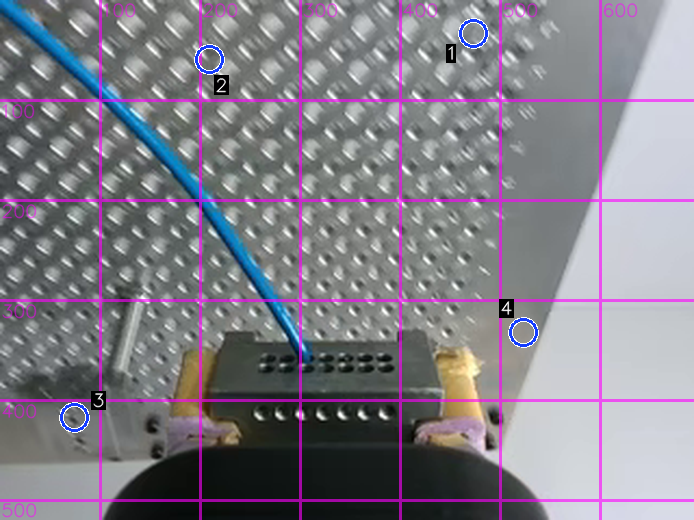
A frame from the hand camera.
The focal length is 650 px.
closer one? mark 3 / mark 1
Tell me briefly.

Weighing mark 3 against mark 1 for camera distance, the nearer is mark 1.

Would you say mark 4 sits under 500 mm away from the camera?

Yes

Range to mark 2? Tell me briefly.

The depth of mark 2 is 277 mm.

